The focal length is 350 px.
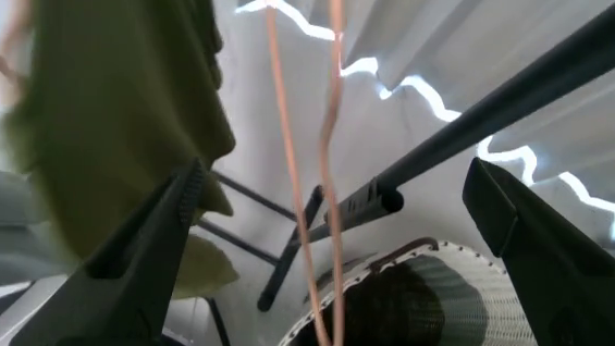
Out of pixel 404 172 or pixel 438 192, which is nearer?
pixel 404 172

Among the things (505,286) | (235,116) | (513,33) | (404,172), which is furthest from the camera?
(235,116)

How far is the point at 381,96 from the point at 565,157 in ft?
2.07

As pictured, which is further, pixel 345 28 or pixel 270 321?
pixel 345 28

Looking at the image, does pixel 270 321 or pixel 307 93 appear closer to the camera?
pixel 270 321

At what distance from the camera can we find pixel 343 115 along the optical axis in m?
1.20

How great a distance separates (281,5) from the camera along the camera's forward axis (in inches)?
48.87

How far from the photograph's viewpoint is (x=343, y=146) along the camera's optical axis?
116.6cm

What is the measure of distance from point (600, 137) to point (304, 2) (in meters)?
0.99

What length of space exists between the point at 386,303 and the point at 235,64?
89.4cm

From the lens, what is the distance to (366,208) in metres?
0.40

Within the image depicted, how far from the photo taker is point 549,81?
158 mm

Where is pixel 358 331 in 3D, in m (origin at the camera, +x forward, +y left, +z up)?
(1.011, -0.148, -0.459)

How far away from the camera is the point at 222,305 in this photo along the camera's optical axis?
985 millimetres

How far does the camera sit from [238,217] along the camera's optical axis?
1050mm

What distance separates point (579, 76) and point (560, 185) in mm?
1364

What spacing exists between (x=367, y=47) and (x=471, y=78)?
34.0cm

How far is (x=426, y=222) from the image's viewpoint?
45.12 inches

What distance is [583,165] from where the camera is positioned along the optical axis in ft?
3.73

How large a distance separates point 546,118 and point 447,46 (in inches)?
14.50

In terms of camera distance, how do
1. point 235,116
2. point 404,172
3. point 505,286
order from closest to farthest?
point 404,172, point 505,286, point 235,116

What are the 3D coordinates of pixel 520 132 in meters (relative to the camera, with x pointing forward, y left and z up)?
(1.144, -0.697, 0.133)

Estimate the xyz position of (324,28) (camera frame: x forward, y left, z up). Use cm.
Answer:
(123.8, -6.1, 50.3)
